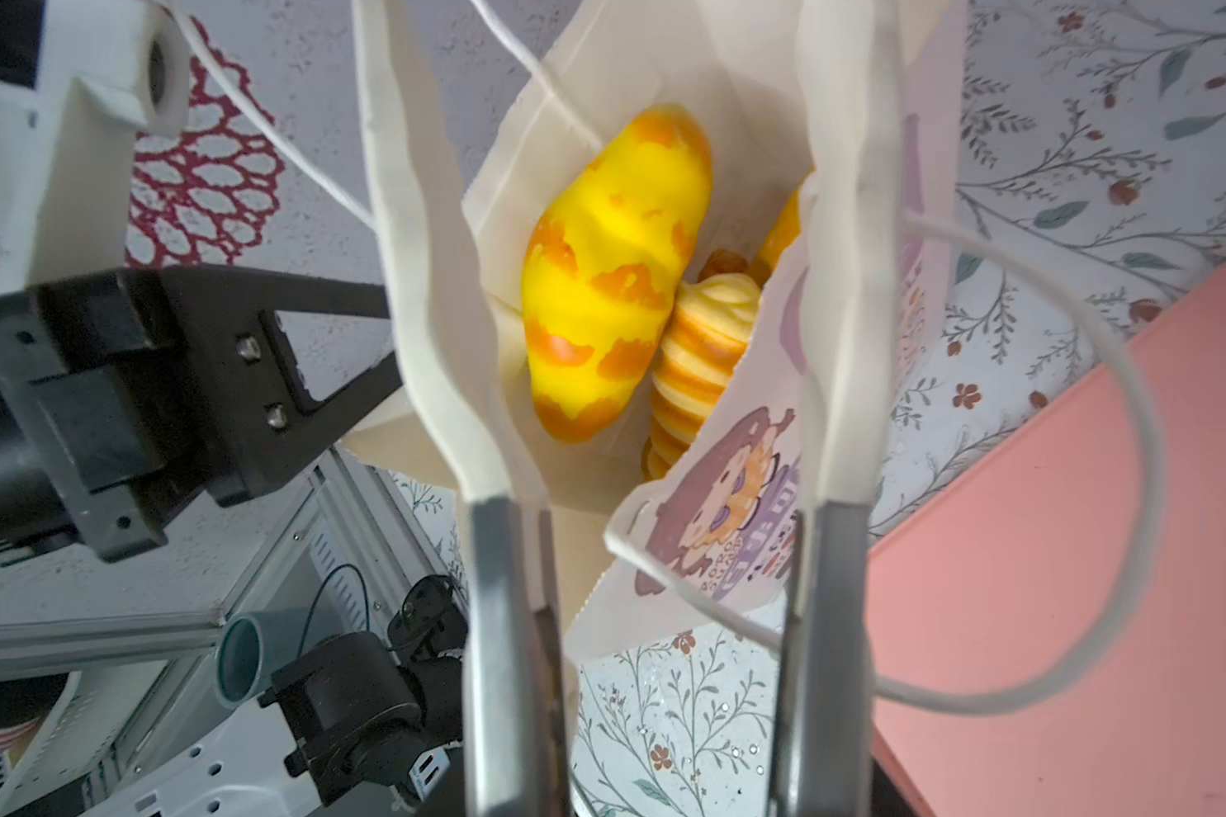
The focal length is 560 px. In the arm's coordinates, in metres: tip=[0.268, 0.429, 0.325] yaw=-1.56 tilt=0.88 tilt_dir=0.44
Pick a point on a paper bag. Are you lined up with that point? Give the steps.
Paper bag: pixel (738, 55)
Spot straight below the gripper: (659, 724)
Gap right in the picture ~ 0.000 m
Gap up in the picture ~ 0.206 m
Picture right, in the arm's axes = (cos(yaw), sin(yaw)) = (cos(-1.56), sin(-1.56)) = (0.011, -1.000)
Picture up, in the arm's axes = (-sin(yaw), cos(yaw)) = (1.000, 0.011)
Move = gap right * picture right + gap up * picture up = 0.000 * (0.011, -1.000) + 0.206 * (1.000, 0.011) = (0.206, 0.002) m
New position = tip + move = (0.268, 0.429) + (0.206, 0.002) = (0.474, 0.431) m
Length of the move = sqrt(0.206**2 + 0.002**2) = 0.206 m
Lined up (within 0.02 m)? 0.206 >= 0.02, so no
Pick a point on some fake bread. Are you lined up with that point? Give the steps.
Fake bread: pixel (608, 269)
Spot straight below the gripper: (659, 724)
Gap right in the picture ~ -0.053 m
Gap up in the picture ~ 0.129 m
Picture right, in the arm's axes = (cos(yaw), sin(yaw)) = (cos(-1.56), sin(-1.56)) = (0.011, -1.000)
Picture up, in the arm's axes = (-sin(yaw), cos(yaw)) = (1.000, 0.011)
Move = gap right * picture right + gap up * picture up = -0.053 * (0.011, -1.000) + 0.129 * (1.000, 0.011) = (0.128, 0.054) m
New position = tip + move = (0.268, 0.429) + (0.128, 0.054) = (0.396, 0.483) m
Length of the move = sqrt(0.128**2 + 0.054**2) = 0.139 m
Lined up (within 0.02 m)? 0.139 >= 0.02, so no
